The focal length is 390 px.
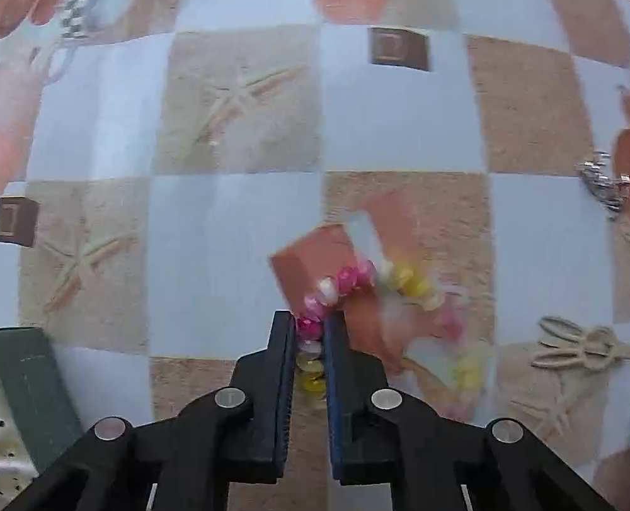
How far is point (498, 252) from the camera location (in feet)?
0.447

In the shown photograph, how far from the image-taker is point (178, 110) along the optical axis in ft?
0.449

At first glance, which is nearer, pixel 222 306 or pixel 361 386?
pixel 361 386

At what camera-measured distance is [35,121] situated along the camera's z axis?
133 mm

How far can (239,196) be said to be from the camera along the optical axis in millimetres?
135

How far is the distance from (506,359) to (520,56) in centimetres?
13.3

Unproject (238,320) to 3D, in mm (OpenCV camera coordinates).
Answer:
(-26, 23, 132)

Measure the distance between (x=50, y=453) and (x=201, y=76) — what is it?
6.06 inches

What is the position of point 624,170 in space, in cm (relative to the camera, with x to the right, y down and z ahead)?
(15.0, -3.7, 14.1)

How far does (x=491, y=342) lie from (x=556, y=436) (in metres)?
0.060

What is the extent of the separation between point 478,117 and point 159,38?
5.50 inches

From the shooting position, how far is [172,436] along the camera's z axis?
66 mm

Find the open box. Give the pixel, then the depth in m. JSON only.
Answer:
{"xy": [20, 366], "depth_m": 0.103}

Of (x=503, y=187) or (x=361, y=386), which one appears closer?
(x=361, y=386)

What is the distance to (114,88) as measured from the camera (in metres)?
0.136

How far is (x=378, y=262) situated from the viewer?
5.30 inches

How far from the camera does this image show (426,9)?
144 millimetres
